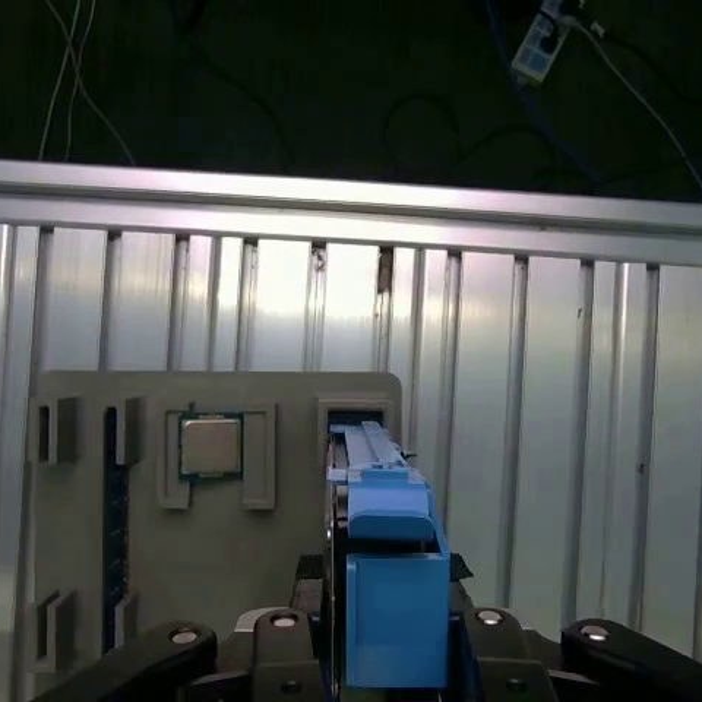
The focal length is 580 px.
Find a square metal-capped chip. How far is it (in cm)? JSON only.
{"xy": [208, 446], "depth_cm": 32.0}
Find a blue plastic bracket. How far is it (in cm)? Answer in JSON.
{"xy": [389, 587], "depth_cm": 11.7}
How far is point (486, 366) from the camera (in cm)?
34.3
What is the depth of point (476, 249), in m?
0.34
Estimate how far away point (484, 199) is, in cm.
34.2
